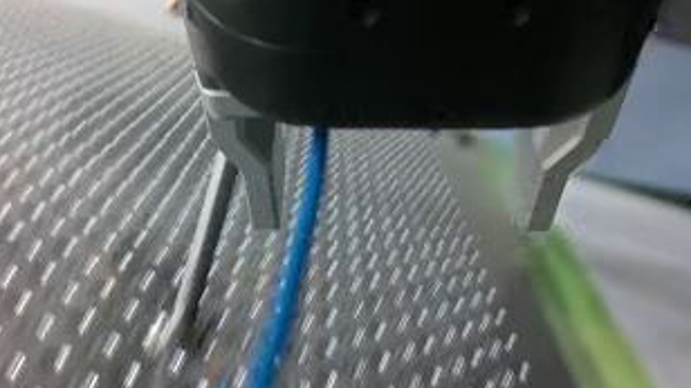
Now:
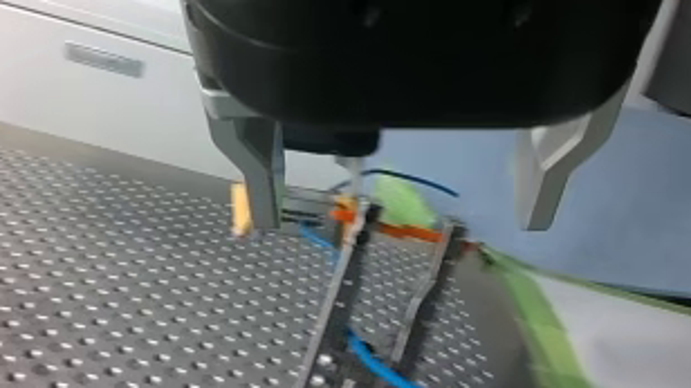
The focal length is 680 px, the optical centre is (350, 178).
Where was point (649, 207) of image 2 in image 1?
[635, 116]
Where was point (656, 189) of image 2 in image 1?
[643, 102]
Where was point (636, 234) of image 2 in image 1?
[619, 136]
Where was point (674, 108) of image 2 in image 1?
[668, 40]
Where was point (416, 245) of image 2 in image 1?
hidden
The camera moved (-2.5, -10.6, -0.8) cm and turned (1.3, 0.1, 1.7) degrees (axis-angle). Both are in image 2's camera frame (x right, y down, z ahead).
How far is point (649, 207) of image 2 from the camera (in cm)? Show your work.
Same point in image 1: (635, 116)
Lens distortion: small
With the camera's turn undone = (635, 116) rotated by (-1.3, -0.1, -1.7) degrees = (631, 123)
Disparity in y = 123 - 207 = -84 px
Pixels from centre = 123 - 178 = -55 px
Depth = (focal length * move down - pixels from centre * move ahead) / disparity = (680 * (-10.6) - (-55) * (-0.8)) / (-84) = (-7208 - 44) / (-84) = -7252 / (-84) = 86.3 cm
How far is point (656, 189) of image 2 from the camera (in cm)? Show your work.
Same point in image 1: (643, 102)
Lens distortion: small
With the camera's turn undone = (643, 102) rotated by (-1.3, -0.1, -1.7) degrees = (639, 109)
Disparity in y = 109 - 189 = -80 px
Pixels from centre = 109 - 178 = -69 px
Depth = (focal length * move down - pixels from centre * move ahead) / disparity = (680 * (-10.6) - (-69) * (-0.8)) / (-80) = (-7208 - 55.2) / (-80) = -7263.2 / (-80) = 90.8 cm
